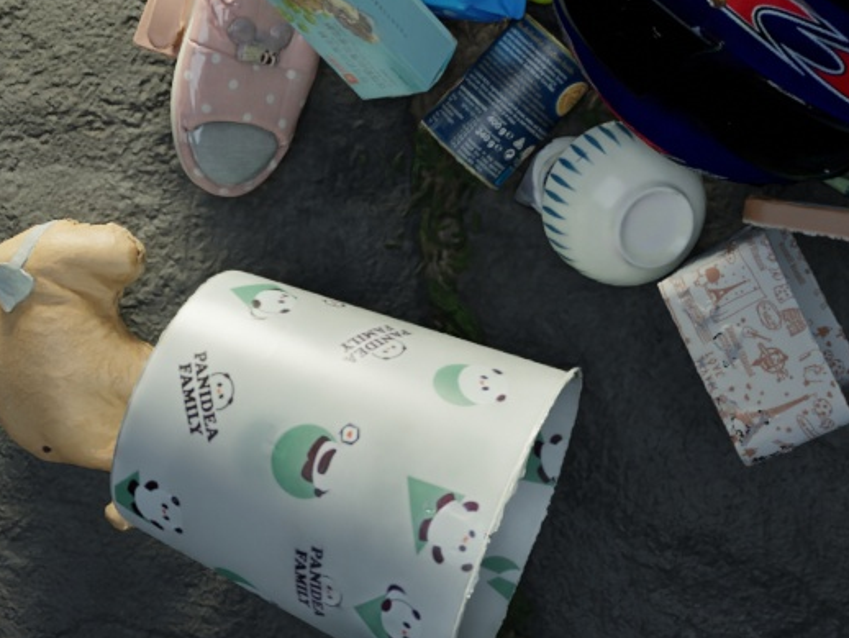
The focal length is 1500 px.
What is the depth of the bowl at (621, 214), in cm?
103.9
